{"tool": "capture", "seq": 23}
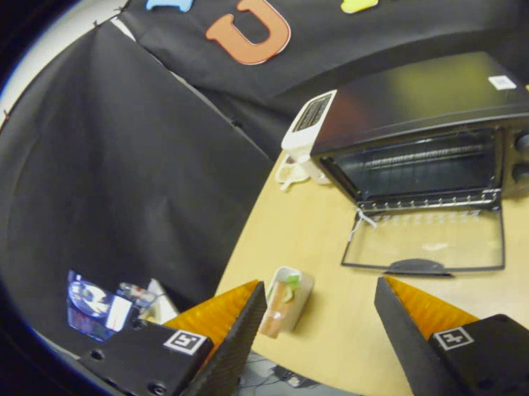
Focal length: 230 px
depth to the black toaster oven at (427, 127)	0.21m
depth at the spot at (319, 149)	0.34m
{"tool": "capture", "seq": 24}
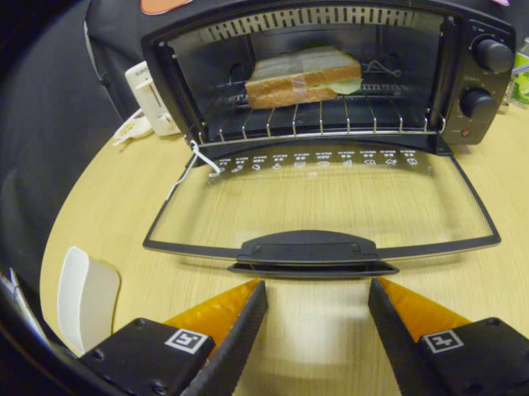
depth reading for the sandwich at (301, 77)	0.17m
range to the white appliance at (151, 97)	0.29m
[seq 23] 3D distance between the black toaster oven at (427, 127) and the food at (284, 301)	0.39m
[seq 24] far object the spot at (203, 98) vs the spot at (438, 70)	the spot at (203, 98)
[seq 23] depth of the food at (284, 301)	0.36m
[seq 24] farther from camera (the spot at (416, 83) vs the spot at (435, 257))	the spot at (416, 83)
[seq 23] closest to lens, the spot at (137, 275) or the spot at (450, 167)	the spot at (450, 167)
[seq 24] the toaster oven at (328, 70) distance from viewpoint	0.17m
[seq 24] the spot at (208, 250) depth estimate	0.17m
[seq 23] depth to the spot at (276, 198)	0.74m
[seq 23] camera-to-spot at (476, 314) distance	0.17m
